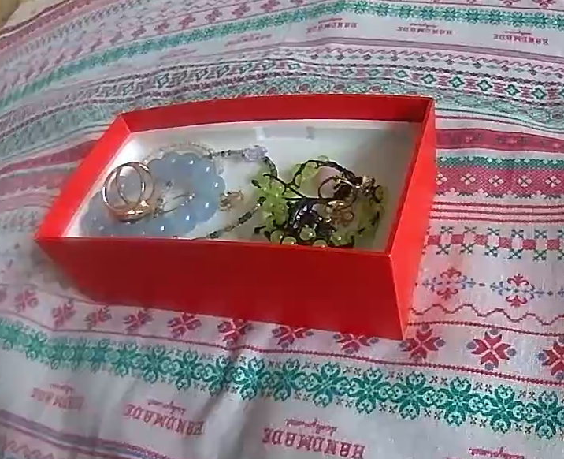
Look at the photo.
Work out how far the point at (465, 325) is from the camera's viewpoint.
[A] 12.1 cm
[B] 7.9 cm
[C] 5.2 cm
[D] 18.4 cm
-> [D]
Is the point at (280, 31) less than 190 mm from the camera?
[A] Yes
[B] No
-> [B]
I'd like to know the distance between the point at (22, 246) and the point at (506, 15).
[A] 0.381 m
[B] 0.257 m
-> [A]
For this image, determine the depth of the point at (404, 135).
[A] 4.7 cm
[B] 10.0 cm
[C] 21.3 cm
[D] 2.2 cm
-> [C]
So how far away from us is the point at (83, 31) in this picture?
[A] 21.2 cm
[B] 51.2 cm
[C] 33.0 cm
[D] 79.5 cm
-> [B]
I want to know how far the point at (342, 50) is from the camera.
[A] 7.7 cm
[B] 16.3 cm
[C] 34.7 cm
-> [C]
